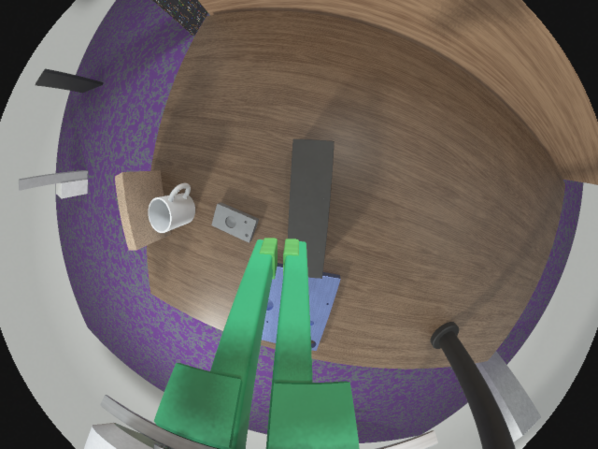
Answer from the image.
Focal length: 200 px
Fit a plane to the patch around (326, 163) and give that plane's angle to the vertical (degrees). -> 90°.
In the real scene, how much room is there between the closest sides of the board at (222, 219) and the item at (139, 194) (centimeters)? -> 13.2 centimetres.
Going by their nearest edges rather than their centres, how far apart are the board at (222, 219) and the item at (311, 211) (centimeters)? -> 6.5 centimetres.
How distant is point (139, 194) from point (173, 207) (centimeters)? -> 9.6 centimetres.
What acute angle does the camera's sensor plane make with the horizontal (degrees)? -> 15°.
